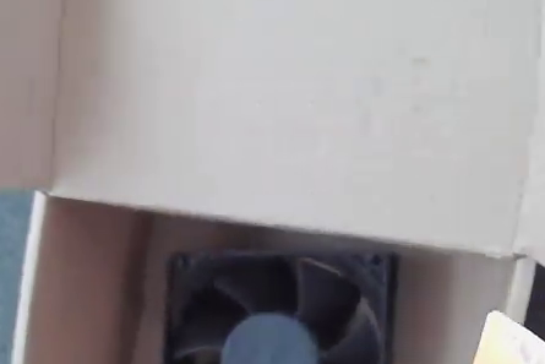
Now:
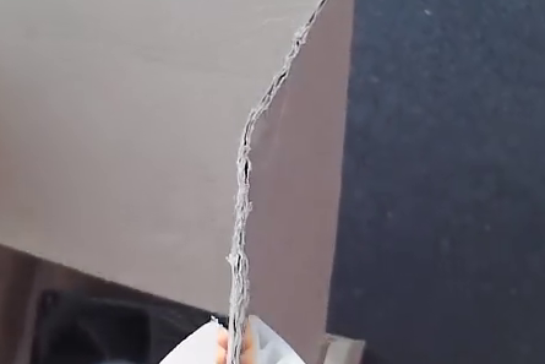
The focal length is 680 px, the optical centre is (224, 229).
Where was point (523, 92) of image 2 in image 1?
out of view
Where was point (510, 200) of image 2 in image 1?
out of view
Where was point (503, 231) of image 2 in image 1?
out of view
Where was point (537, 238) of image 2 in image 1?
out of view
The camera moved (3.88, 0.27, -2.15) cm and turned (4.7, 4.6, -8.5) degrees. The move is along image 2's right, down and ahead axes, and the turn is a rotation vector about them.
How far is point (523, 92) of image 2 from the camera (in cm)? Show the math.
In image 1: out of view, so can't triangulate
Depth by eye ~ 29.0 cm
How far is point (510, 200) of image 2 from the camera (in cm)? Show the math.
In image 1: out of view, so can't triangulate
Depth by eye ~ 28.3 cm
